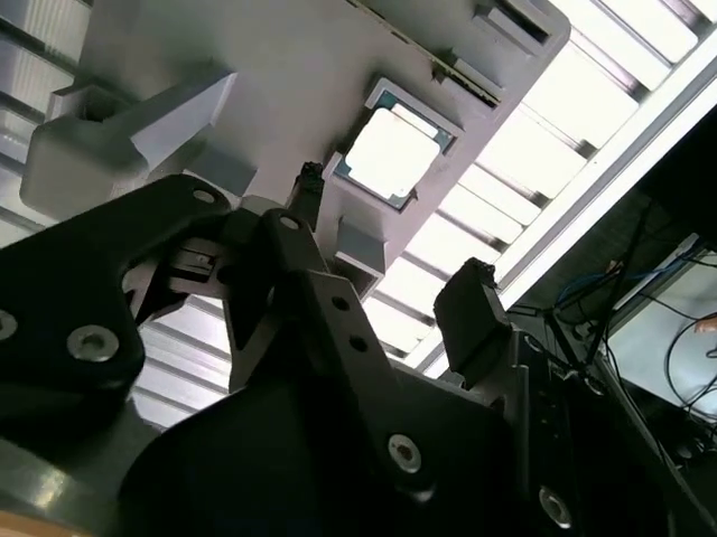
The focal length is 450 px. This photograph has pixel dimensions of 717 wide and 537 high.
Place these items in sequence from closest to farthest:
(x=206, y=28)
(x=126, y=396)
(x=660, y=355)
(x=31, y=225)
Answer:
(x=126, y=396)
(x=206, y=28)
(x=31, y=225)
(x=660, y=355)

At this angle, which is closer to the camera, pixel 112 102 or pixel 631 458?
pixel 631 458

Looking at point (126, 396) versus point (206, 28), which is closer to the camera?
point (126, 396)

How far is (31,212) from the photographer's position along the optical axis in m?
0.299

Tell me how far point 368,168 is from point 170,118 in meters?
0.115

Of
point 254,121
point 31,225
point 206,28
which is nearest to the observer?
point 206,28

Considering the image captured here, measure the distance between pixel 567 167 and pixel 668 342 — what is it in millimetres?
1297

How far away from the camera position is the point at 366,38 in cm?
23.2

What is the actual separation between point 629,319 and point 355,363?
54.73 inches

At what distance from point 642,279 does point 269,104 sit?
1088 millimetres

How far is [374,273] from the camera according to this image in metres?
0.265

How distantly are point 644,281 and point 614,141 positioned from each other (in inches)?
36.89

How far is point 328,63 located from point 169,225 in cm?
18.1

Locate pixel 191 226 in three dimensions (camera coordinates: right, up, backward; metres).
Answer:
(-0.036, 0.009, -0.096)

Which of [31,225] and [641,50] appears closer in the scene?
[641,50]

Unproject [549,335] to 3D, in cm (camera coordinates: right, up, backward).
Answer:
(56.0, -19.9, -128.5)

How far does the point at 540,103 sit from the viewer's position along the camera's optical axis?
0.836 ft

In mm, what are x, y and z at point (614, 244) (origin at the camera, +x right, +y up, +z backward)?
(747, 64, -1278)

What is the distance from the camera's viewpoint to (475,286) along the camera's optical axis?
141mm

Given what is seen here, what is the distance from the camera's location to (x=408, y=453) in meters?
0.065

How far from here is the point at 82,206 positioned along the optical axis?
13.3 centimetres

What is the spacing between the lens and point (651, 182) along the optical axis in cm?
113.1

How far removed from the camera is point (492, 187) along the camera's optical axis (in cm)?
28.4
